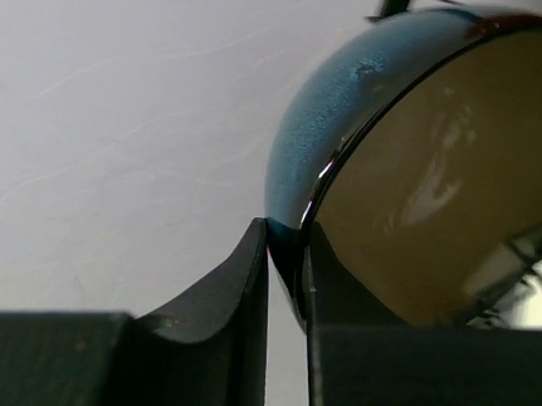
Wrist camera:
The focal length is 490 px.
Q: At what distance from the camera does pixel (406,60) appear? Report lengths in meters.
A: Around 0.117m.
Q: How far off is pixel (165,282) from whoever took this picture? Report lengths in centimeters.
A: Around 32.9cm.
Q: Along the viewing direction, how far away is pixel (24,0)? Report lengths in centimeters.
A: Around 28.9cm.
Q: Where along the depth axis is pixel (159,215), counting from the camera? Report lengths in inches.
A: Around 12.6in.
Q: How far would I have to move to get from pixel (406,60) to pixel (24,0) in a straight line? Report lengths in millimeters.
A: Around 259mm.
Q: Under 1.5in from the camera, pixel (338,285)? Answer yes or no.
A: No.
